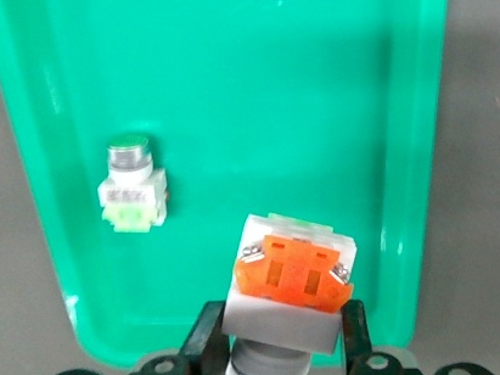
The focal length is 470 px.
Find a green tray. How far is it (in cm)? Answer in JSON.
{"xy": [259, 35], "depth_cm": 29.8}
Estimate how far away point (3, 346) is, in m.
0.406
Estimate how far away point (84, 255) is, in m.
0.345
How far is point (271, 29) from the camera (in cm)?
29.6
